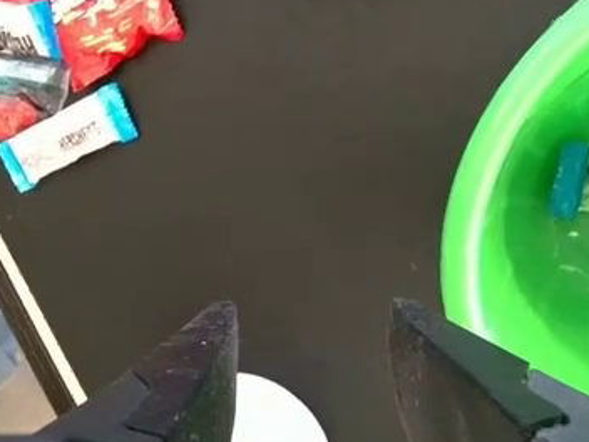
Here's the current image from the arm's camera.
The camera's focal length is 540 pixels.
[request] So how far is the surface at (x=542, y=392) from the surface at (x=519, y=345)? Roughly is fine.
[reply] 12cm
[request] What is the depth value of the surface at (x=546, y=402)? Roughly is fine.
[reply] 7cm
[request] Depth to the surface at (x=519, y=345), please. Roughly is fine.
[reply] 18cm
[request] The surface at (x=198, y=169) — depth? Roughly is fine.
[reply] 32cm
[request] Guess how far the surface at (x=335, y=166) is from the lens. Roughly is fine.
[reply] 30cm
